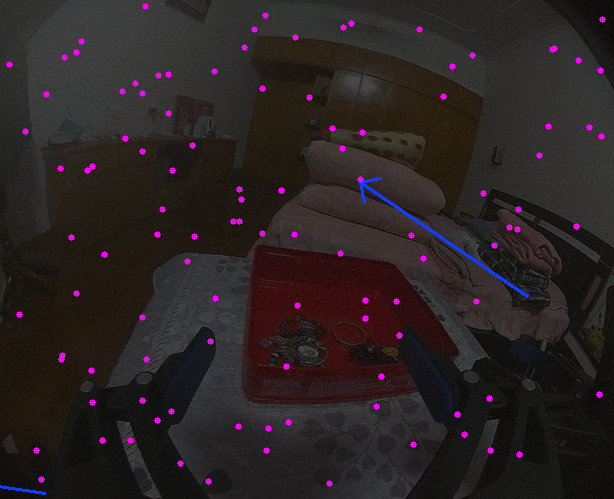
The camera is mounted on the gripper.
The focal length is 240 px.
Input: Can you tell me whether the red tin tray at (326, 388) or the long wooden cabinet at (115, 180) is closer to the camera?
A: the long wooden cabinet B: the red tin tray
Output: B
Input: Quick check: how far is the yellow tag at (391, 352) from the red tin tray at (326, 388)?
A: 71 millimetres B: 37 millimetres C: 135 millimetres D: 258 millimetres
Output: C
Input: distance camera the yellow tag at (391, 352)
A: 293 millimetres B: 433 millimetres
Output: A
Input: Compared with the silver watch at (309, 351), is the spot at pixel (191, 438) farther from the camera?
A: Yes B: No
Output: B
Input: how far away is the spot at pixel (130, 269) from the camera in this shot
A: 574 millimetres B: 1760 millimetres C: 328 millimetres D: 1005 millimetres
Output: D
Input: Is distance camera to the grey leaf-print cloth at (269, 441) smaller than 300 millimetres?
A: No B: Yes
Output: B
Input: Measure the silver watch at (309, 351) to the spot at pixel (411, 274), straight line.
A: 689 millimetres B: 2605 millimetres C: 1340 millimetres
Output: A
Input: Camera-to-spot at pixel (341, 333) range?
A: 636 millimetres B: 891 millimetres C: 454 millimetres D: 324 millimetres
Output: D
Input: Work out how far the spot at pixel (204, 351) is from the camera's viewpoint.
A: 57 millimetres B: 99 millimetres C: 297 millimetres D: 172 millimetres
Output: B
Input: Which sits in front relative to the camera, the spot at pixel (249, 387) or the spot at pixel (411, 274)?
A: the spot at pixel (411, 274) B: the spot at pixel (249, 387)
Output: B
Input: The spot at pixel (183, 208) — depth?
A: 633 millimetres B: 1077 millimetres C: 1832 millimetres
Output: C
